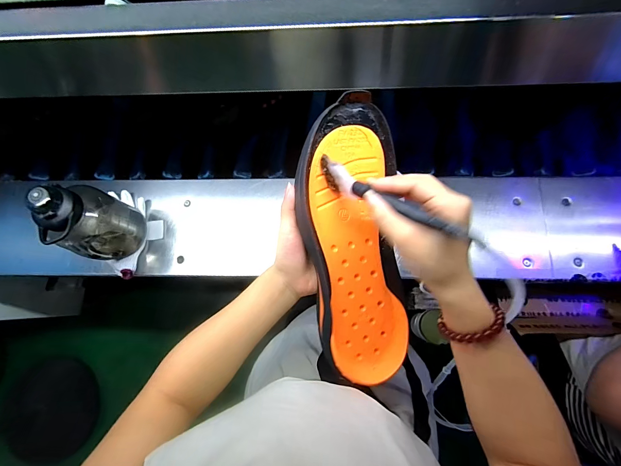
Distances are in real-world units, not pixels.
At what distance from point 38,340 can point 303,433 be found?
153.7cm

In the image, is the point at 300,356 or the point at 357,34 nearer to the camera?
the point at 300,356

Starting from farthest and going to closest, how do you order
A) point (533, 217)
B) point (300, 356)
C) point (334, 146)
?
point (533, 217), point (300, 356), point (334, 146)

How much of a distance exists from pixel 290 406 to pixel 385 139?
0.921 ft

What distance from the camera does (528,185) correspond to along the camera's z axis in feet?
2.190

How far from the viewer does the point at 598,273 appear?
0.609 meters

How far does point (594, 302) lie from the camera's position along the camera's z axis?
0.693m

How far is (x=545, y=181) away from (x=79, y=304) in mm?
1585

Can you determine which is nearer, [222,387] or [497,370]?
[497,370]

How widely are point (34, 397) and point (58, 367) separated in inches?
4.60

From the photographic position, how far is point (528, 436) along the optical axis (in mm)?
247

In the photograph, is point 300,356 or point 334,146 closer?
point 334,146

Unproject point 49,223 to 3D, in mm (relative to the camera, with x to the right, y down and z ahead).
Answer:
(-438, -16, 494)

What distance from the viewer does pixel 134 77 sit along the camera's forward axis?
0.604 meters

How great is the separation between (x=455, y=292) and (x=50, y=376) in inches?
62.89

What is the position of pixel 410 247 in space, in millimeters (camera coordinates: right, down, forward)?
(83, 12, 244)

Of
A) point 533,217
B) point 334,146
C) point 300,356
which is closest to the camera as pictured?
point 334,146

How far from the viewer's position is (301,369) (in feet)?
1.346

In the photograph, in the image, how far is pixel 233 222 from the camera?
72.3 centimetres

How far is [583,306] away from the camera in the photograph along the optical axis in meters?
0.706

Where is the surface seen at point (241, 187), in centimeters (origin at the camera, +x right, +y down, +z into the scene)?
(-16.5, -10.8, 70.6)

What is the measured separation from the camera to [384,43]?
0.714 metres

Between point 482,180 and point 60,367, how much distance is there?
1.665 m
